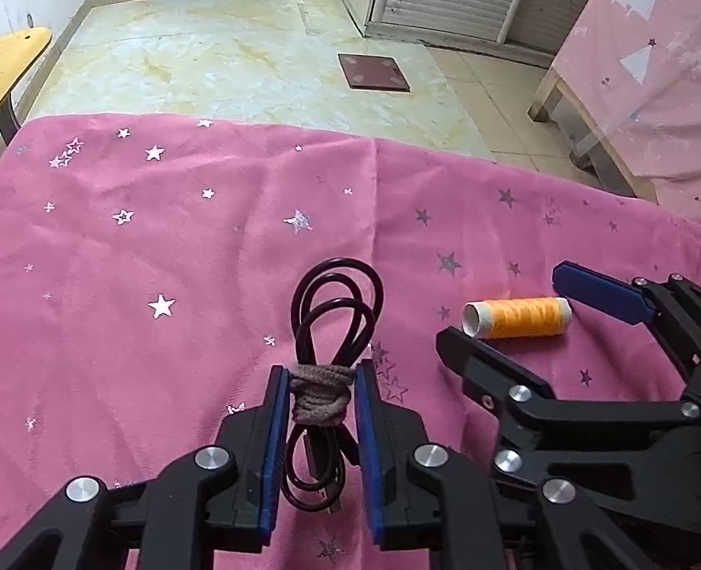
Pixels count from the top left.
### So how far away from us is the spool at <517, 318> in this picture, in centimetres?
17.7 centimetres

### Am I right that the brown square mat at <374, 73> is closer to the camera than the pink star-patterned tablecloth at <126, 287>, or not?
no

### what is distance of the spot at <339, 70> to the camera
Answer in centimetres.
156.7 centimetres

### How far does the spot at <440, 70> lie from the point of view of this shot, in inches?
68.0 inches

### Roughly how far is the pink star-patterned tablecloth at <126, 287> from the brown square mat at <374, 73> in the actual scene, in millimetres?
1710 millimetres

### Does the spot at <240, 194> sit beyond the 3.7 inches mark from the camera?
yes

